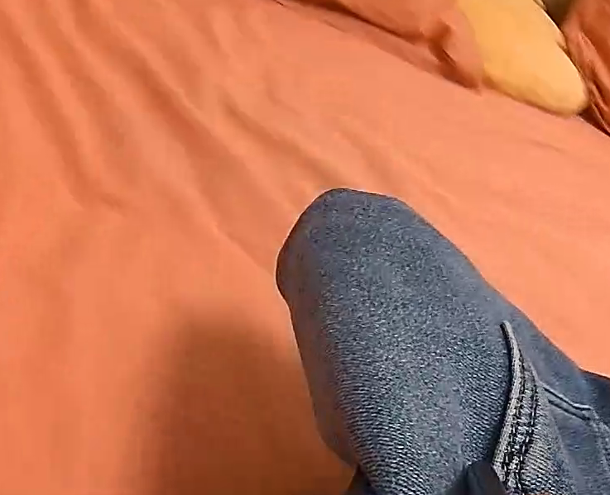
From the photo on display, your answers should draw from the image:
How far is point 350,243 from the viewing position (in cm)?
16.4

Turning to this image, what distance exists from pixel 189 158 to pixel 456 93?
0.33 m

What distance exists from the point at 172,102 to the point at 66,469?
0.904 ft

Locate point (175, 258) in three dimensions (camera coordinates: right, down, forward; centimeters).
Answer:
(-7.4, 0.5, 34.2)

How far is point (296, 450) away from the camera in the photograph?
0.29 m

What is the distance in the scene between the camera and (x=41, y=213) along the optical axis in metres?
0.33

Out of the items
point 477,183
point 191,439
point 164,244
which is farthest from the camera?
point 477,183

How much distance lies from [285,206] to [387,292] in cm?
25.4

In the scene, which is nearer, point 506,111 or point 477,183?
point 477,183

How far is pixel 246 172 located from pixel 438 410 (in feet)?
0.98

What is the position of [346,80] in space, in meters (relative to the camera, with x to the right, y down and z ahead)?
(0.033, -0.152, 0.540)

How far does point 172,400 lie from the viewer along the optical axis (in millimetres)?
284

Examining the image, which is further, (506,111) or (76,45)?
(506,111)

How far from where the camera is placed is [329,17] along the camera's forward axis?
0.60 m

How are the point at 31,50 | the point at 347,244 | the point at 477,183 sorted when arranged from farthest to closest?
the point at 477,183 > the point at 31,50 > the point at 347,244

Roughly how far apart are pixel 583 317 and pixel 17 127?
17.14 inches

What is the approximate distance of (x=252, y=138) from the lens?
1.438 ft

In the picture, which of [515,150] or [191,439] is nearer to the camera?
[191,439]

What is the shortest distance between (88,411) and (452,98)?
0.47m

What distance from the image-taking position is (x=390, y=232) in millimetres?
166

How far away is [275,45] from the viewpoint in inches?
21.13

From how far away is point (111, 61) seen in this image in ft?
1.44

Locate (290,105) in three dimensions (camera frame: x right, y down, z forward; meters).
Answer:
(-0.015, -0.115, 0.483)
